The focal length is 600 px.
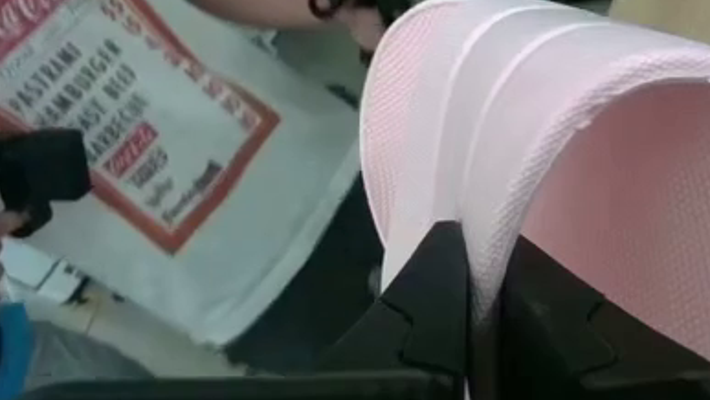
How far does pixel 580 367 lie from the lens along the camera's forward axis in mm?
58

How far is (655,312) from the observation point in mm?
143

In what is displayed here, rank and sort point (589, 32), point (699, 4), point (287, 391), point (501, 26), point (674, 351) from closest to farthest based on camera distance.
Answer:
1. point (287, 391)
2. point (674, 351)
3. point (589, 32)
4. point (501, 26)
5. point (699, 4)

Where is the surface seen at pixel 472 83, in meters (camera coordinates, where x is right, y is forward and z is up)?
(0.025, 0.121, 0.024)

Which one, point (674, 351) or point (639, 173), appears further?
point (639, 173)

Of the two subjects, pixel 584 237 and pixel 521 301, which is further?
pixel 584 237

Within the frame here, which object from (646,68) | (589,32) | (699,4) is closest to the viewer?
(646,68)

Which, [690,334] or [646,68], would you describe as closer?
[646,68]

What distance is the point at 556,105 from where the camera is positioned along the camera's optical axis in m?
0.083

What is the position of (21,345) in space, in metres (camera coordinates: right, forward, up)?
(-0.511, 1.012, -0.222)

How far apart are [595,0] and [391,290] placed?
2.308ft

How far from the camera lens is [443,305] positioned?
74 millimetres

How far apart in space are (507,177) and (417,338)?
3.2 cm

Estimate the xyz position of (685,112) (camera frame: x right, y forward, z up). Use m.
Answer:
(0.074, 0.124, 0.019)

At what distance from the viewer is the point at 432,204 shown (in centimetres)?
12.7

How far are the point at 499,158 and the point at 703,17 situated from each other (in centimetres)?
36.3

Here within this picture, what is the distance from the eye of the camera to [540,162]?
0.082m

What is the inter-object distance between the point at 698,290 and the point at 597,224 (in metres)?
0.028

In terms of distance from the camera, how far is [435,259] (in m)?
0.088

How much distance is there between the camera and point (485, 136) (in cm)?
10.3

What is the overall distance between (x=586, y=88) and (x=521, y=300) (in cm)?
3.1

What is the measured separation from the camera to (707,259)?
13.5 cm

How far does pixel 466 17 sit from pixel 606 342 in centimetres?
10.6
